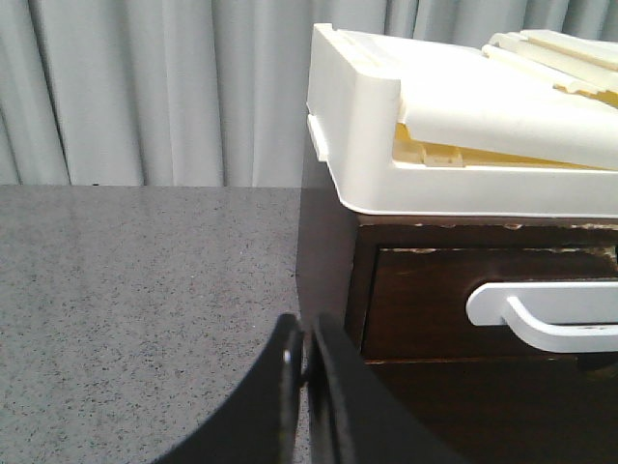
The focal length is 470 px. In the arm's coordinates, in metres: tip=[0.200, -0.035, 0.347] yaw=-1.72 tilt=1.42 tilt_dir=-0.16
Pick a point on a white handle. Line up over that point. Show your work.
White handle: pixel (563, 302)
Going straight down, the gripper lands: below the picture
Offset right in the picture ≈ 0.153 m
Offset up in the picture ≈ 0.128 m
Picture right, in the arm's axes = (cos(yaw), sin(yaw)) = (cos(-1.72), sin(-1.72)) = (-0.149, -0.989)
Picture up, in the arm's axes = (-sin(yaw), cos(yaw)) = (0.989, -0.149)
Move = offset right × picture right + offset up × picture up = 0.153 × (-0.149, -0.989) + 0.128 × (0.989, -0.149) = (0.104, -0.170) m
Target = tip + move = (0.200, -0.035) + (0.104, -0.170) = (0.304, -0.205) m
Distance to move = √(0.104² + (-0.170)²) = 0.199 m
Lined up to begin with (within 0.02 m)? 0.199 ≥ 0.02, so no
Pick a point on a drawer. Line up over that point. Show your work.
Drawer: pixel (423, 285)
Going straight down, the gripper lands: below the picture
Offset right in the picture ≈ 0.071 m
Offset up in the picture ≈ 0.127 m
Picture right, in the arm's axes = (cos(yaw), sin(yaw)) = (cos(-1.72), sin(-1.72)) = (-0.149, -0.989)
Picture up, in the arm's axes = (-sin(yaw), cos(yaw)) = (0.989, -0.149)
Move = offset right × picture right + offset up × picture up = 0.071 × (-0.149, -0.989) + 0.127 × (0.989, -0.149) = (0.115, -0.089) m
Target = tip + move = (0.200, -0.035) + (0.115, -0.089) = (0.315, -0.124) m
Distance to move = √(0.115² + (-0.089)²) = 0.145 m
Lined up to begin with (within 0.02 m)? 0.145 ≥ 0.02, so no
